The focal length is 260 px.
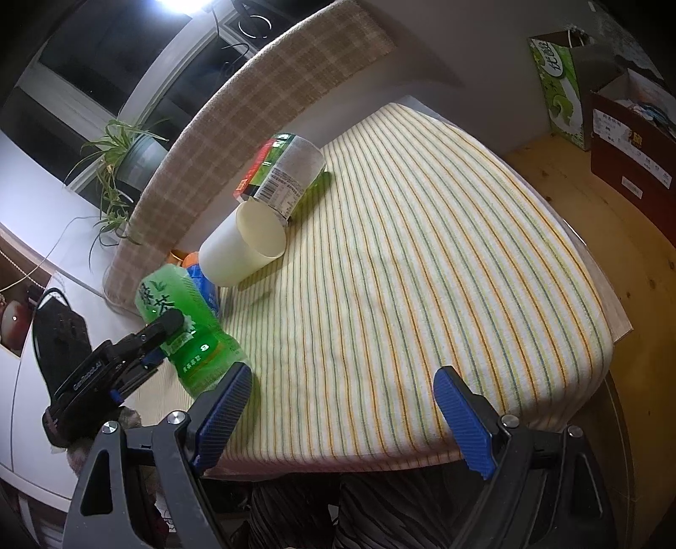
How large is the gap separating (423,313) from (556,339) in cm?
8.3

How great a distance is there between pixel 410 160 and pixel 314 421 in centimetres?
24.0

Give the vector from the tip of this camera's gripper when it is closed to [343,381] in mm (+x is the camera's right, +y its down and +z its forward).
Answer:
(0, 24, 40)

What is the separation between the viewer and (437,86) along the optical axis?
1.030 feet

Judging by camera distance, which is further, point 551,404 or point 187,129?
point 187,129

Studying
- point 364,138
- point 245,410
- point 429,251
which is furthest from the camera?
point 364,138

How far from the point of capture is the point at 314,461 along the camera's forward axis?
0.510ft

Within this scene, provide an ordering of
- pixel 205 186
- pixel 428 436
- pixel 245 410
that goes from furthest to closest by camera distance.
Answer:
pixel 205 186
pixel 245 410
pixel 428 436

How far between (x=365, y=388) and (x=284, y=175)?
226 mm

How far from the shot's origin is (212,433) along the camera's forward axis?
2.71 inches

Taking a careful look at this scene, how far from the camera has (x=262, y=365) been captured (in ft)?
0.741

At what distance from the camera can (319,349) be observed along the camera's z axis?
0.632 feet

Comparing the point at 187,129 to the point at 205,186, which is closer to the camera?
the point at 187,129

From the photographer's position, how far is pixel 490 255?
14.1 cm

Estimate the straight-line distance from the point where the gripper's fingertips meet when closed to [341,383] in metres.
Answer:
0.047

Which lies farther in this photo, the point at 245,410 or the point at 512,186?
the point at 245,410

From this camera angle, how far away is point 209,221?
46.3 centimetres

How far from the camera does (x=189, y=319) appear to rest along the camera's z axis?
0.617ft

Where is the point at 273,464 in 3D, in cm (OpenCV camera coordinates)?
(-5.7, 14.5, 17.9)

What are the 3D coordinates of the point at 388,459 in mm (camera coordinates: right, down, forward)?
(29, 103, 135)

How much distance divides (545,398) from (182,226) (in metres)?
0.594

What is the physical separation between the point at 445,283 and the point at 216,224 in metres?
0.470

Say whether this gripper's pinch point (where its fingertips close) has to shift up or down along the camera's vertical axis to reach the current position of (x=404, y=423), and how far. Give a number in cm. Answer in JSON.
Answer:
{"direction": "down", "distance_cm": 3.8}

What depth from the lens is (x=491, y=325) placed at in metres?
0.125

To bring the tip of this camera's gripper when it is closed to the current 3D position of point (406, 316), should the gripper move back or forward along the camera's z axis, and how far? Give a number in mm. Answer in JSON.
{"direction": "forward", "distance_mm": 32}

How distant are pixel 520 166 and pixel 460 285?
45.3 centimetres

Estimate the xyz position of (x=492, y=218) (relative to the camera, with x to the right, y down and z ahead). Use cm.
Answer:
(10.1, -4.9, 14.8)
